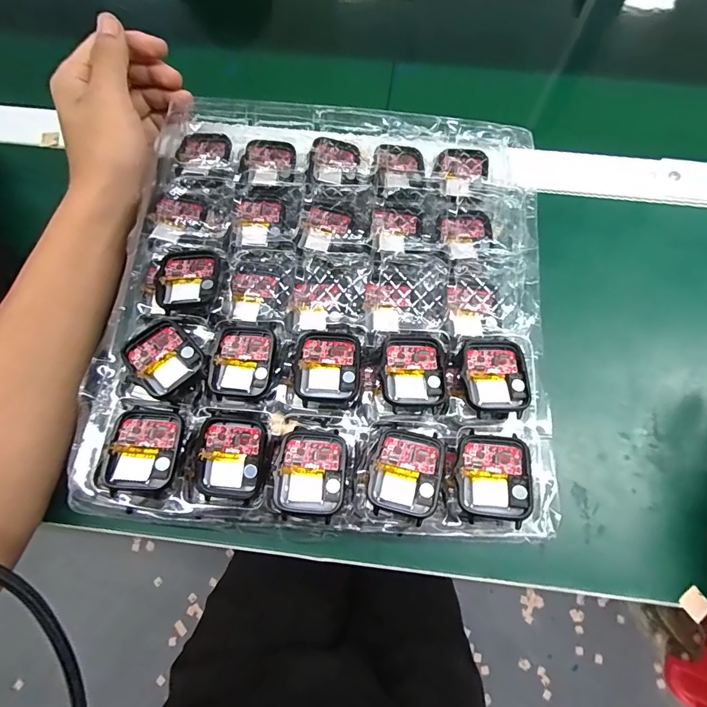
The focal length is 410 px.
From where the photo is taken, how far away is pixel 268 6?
88.6 centimetres

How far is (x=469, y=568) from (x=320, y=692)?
0.794 feet

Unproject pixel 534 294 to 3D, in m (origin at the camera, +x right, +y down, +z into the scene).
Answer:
(0.117, -0.038, 0.265)

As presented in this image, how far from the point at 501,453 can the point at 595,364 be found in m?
0.132

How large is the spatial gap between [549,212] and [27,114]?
1.999 feet

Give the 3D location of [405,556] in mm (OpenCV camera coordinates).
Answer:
(34, 132, 268)

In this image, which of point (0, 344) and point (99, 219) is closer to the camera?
point (0, 344)

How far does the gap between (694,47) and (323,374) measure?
1.974m

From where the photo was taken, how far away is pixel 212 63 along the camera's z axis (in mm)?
977

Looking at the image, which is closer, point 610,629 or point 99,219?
point 99,219

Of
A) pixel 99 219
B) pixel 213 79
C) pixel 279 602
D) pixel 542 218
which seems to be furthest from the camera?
pixel 213 79

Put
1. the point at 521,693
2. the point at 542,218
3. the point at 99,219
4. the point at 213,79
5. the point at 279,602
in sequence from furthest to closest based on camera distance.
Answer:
the point at 213,79
the point at 521,693
the point at 279,602
the point at 542,218
the point at 99,219

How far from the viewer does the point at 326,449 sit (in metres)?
0.231

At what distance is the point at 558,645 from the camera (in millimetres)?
867

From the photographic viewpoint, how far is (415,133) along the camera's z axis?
306mm

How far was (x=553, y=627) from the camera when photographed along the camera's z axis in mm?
876

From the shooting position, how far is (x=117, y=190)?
294 mm

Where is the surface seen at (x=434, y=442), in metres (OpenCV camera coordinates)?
(0.046, 0.050, 0.231)

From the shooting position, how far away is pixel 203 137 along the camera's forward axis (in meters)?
0.310

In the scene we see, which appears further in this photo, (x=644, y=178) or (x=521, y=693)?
(x=521, y=693)

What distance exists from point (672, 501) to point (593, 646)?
2.749 feet

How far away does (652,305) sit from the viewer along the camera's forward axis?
0.316 metres

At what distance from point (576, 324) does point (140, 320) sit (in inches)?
12.18
